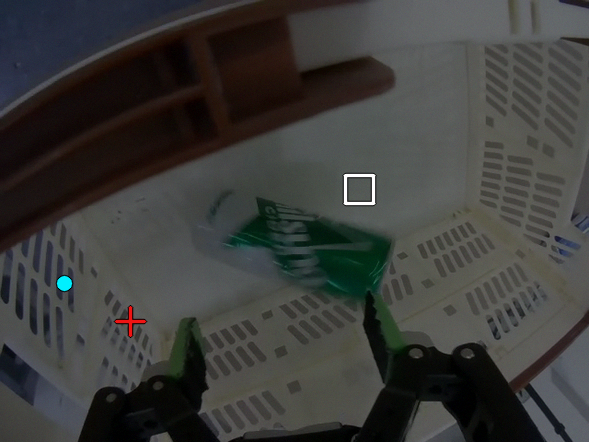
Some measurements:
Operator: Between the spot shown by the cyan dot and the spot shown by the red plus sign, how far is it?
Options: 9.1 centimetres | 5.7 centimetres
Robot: 9.1 centimetres
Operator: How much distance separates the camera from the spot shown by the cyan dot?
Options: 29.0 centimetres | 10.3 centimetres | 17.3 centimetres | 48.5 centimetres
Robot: 17.3 centimetres
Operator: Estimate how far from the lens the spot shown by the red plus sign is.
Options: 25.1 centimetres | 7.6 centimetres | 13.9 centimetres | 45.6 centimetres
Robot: 25.1 centimetres
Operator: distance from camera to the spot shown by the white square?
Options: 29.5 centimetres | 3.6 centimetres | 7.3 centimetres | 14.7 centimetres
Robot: 29.5 centimetres
